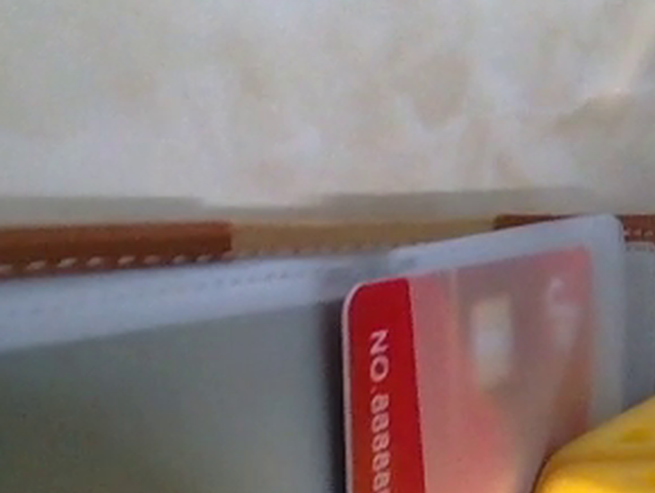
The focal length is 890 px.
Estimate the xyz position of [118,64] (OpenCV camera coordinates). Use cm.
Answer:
(-2.1, -1.8, 8.9)

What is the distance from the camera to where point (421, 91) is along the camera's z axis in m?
0.117

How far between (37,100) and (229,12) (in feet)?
0.080

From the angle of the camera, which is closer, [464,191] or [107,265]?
[107,265]

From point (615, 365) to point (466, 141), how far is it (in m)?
0.041

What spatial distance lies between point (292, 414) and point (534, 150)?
0.061 metres

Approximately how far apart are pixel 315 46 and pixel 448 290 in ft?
0.106

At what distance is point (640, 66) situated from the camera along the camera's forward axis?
5.95 inches

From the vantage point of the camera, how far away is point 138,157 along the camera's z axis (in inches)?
3.58

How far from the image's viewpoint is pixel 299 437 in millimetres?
95

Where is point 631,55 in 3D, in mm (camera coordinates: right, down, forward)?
(49, -31, 149)

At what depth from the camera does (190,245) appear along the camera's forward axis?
9.4cm

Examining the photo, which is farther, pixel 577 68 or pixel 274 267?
pixel 577 68

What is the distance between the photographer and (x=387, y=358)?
0.098 meters

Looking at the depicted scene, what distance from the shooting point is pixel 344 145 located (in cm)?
10.9

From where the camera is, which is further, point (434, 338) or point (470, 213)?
point (470, 213)

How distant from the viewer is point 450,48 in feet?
0.396
